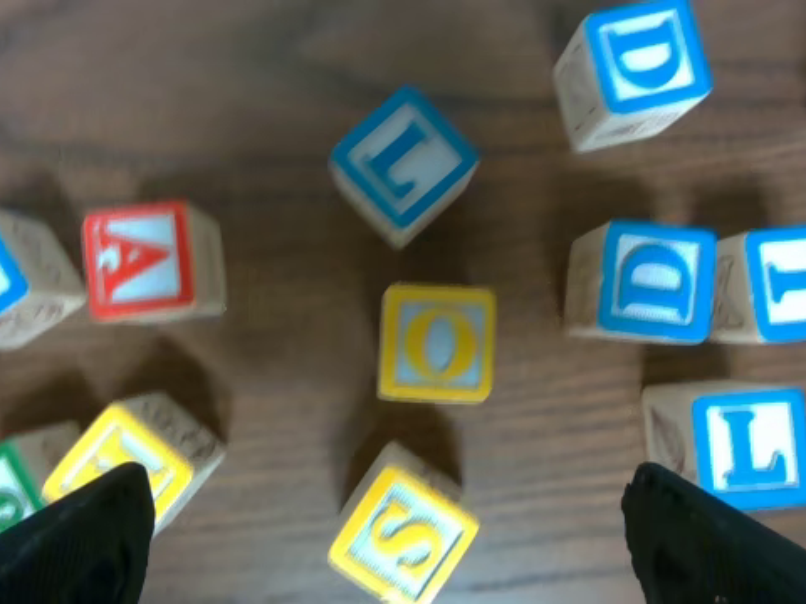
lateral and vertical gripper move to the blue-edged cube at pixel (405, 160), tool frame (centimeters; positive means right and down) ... (0.6, -4.2)
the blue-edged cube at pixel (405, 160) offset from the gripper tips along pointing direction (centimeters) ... 8.0
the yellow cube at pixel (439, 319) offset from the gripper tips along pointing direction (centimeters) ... 5.7
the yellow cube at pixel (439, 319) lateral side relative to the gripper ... right
